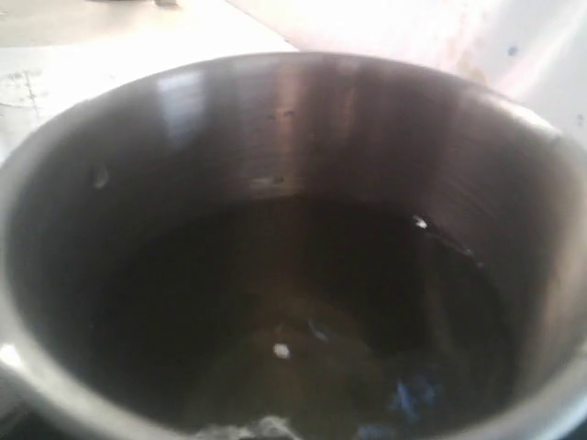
Estimate the true distance between point (201, 23) and point (337, 31). Tell me briefly.

I'd say 0.426 meters.

So which is further, point (201, 23) or point (426, 22)? Tell me briefly.

point (201, 23)

How far does point (479, 41) lie from the point of view of this shot? Tell me briefly.

Estimated at 0.657 meters.

Need the farther of point (527, 87) and point (302, 20) from the camera. Tell me briefly.

Point (302, 20) is further.

